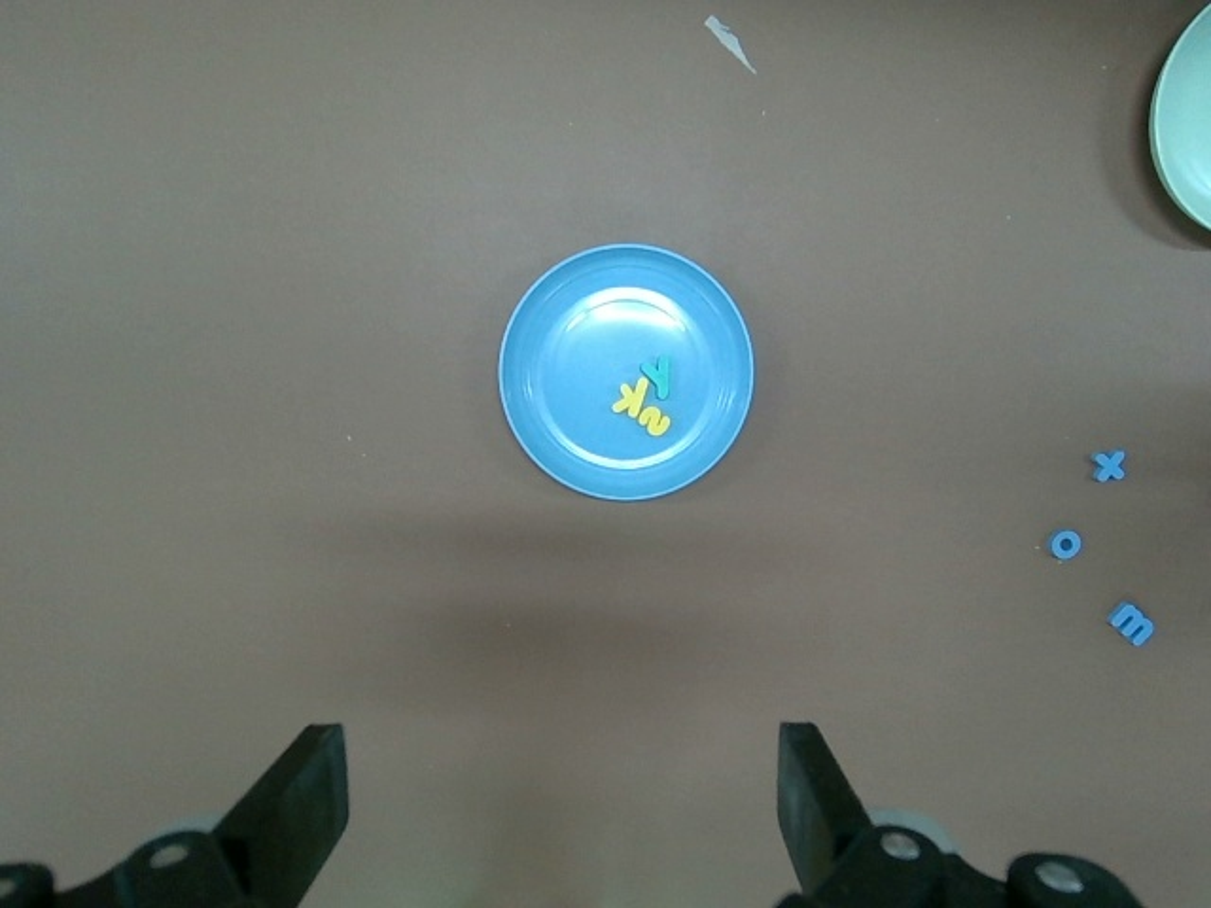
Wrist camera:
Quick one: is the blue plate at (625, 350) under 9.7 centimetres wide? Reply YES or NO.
NO
